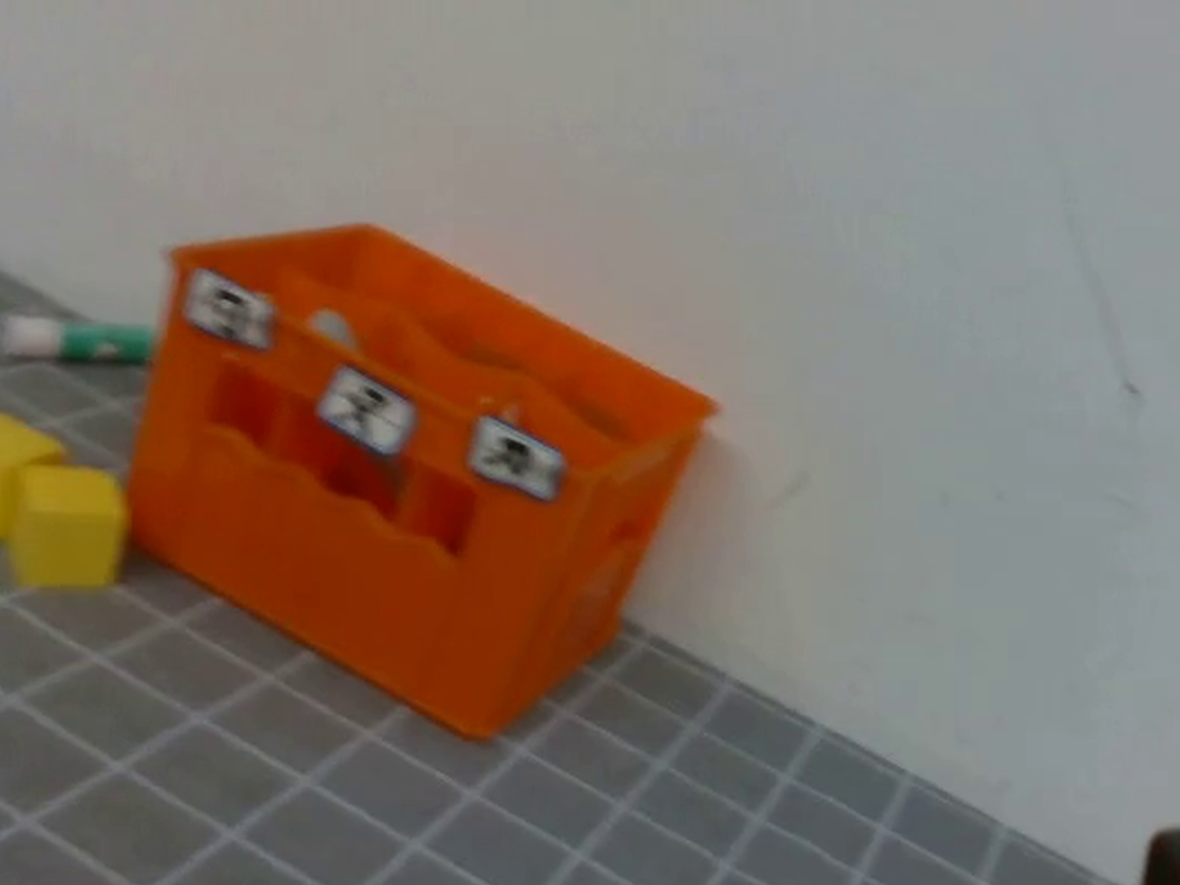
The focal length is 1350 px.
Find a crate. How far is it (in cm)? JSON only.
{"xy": [427, 486], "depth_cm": 52.8}
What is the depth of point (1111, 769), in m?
0.615
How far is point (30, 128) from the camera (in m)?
0.740
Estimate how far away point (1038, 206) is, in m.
0.552
